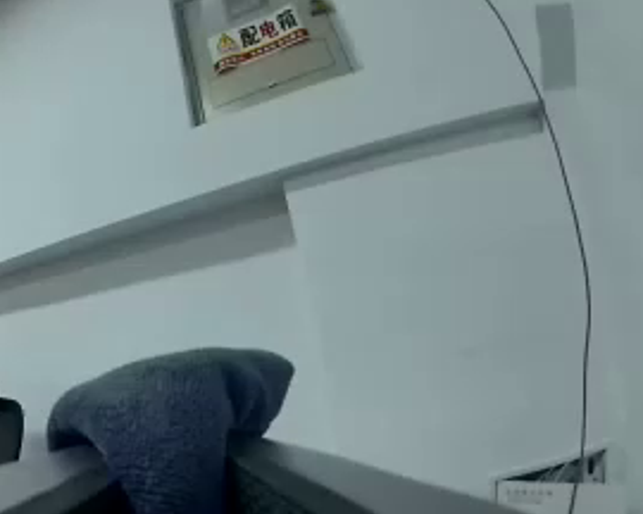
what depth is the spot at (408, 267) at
About 86.1 cm.

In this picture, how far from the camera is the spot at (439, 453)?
About 80.5 cm.

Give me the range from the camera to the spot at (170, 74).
About 92.0 cm.

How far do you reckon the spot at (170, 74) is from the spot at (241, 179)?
About 42.5 cm.

